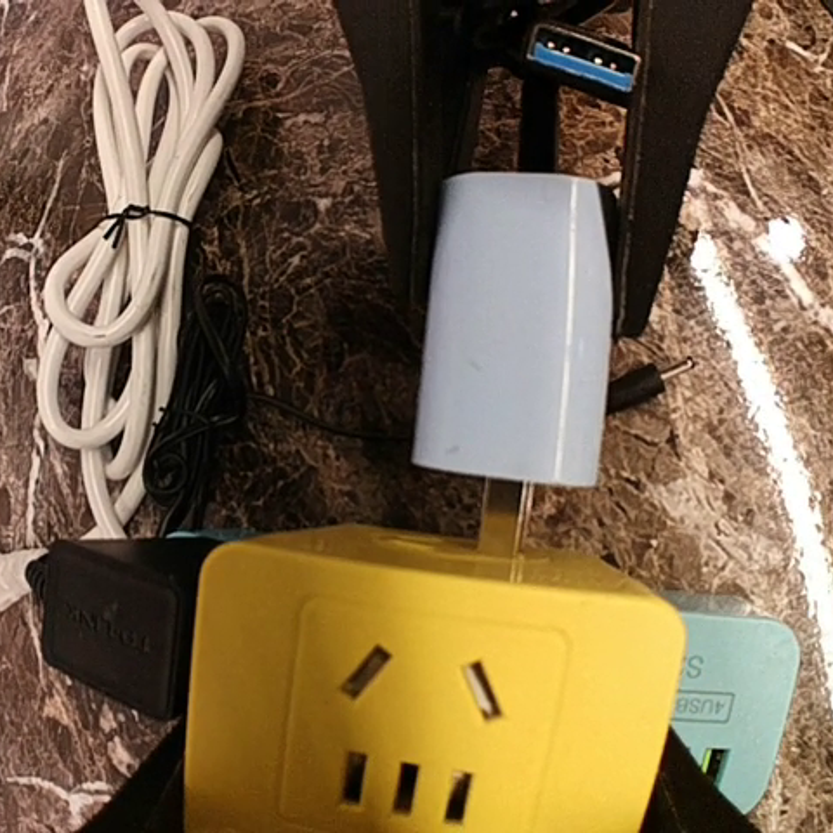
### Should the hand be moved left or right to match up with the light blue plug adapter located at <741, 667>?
right

